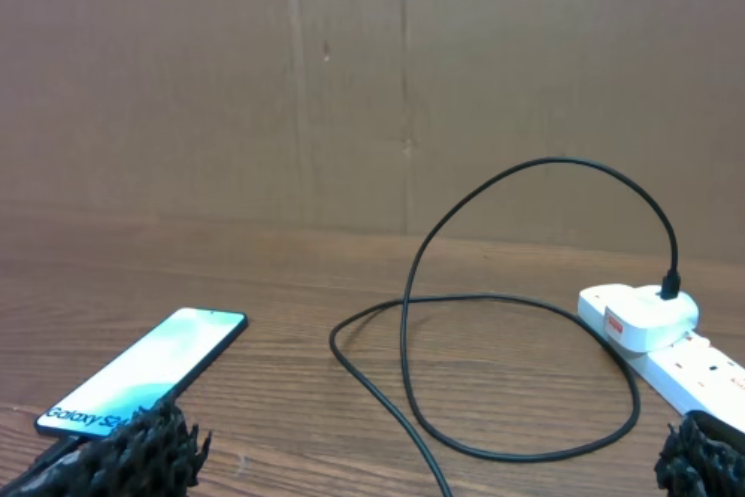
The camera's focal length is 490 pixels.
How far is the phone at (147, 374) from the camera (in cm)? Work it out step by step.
Actual span ≈ 15.5 cm
Endpoints: (69, 435), (229, 312)
Span in pixels = √((229 - 69)² + (435 - 312)²) = 202 px
Depth = focal length × actual span / span in pixels = 490 × 15.5 / 202 = 37.6 cm
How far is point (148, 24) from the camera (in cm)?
61.6
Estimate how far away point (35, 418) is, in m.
0.348
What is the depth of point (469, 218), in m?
0.634
